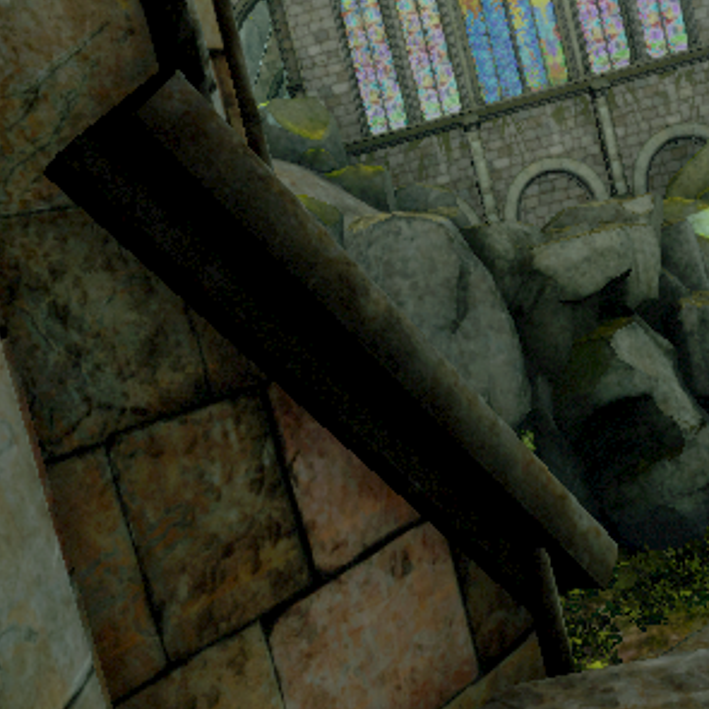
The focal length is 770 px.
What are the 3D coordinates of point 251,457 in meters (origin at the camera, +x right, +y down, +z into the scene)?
(-0.22, 0.22, 1.63)

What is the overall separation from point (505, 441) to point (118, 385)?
1.05 m

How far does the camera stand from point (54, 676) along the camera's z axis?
1083 mm

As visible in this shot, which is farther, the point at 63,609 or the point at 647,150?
the point at 647,150

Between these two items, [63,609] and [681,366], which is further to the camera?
[681,366]

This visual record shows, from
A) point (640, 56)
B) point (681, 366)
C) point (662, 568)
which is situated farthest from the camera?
point (640, 56)

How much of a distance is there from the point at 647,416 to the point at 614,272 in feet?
10.3

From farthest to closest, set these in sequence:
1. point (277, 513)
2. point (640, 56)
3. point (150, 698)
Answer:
point (640, 56), point (277, 513), point (150, 698)

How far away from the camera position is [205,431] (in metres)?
1.56

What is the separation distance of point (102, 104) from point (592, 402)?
16.0m

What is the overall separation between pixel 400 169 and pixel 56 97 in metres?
29.9

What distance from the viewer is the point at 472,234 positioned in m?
16.8

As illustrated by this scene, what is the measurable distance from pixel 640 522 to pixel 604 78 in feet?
64.2

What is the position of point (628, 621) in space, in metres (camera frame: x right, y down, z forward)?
(4.94, 4.84, 14.62)

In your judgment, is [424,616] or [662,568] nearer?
[424,616]

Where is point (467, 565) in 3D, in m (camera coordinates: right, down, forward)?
(0.29, 0.55, 2.07)

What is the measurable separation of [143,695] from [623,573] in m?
16.2

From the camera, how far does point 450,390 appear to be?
1916 millimetres

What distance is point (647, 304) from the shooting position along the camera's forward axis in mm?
18686

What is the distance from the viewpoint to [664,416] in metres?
16.4

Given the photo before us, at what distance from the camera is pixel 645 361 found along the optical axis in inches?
656

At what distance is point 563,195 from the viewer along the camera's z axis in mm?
30603

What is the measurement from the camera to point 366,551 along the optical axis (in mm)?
1831
